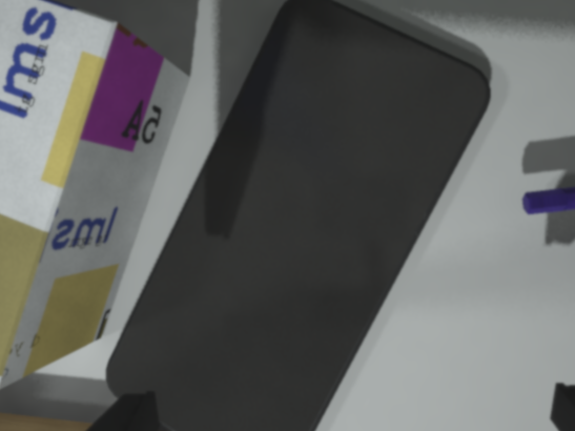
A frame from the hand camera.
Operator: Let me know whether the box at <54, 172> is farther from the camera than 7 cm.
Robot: Yes.
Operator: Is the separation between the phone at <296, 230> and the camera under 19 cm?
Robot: Yes.
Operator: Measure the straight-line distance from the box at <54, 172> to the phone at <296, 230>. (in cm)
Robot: 6.8
